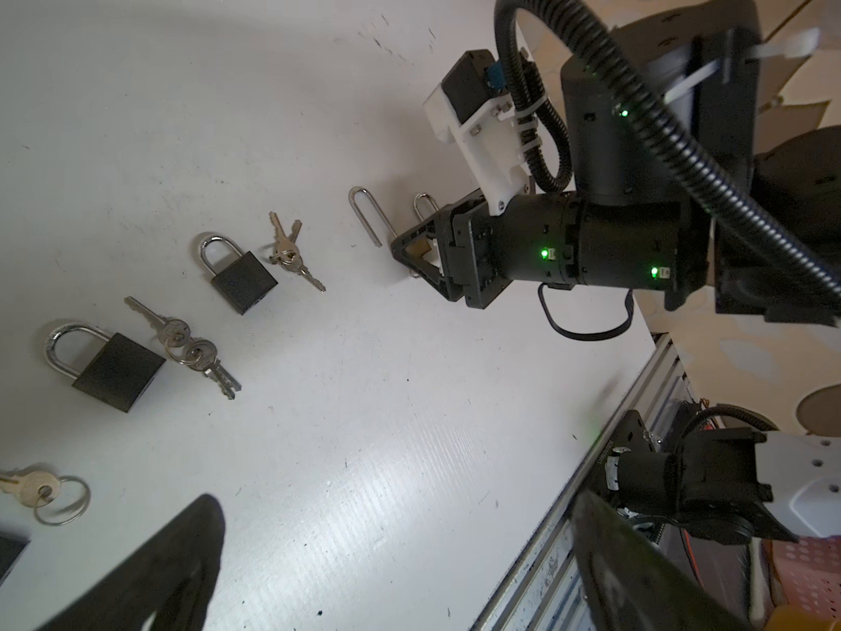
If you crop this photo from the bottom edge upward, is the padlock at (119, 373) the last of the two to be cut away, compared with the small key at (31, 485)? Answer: Yes
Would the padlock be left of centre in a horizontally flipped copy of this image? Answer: No
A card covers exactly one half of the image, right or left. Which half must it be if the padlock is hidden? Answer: Left
